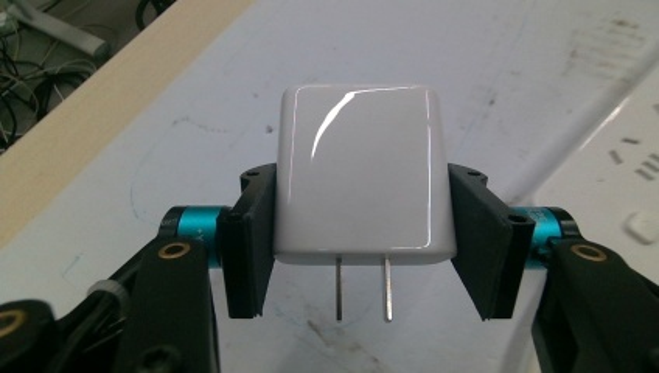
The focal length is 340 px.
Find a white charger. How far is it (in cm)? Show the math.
Position in the image: (364, 213)
Edge pixels: (275, 202), (449, 202)
Size in the image = 449 - 275 = 174 px
Physical size ≈ 4.9 cm
Depth = focal length * physical size / size in the image = 340 * 4.9 / 174 = 9.6 cm
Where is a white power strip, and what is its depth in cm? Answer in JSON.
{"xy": [602, 185], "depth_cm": 16.2}
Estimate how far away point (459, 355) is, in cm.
16.1
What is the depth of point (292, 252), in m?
0.092
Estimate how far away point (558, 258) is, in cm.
6.9
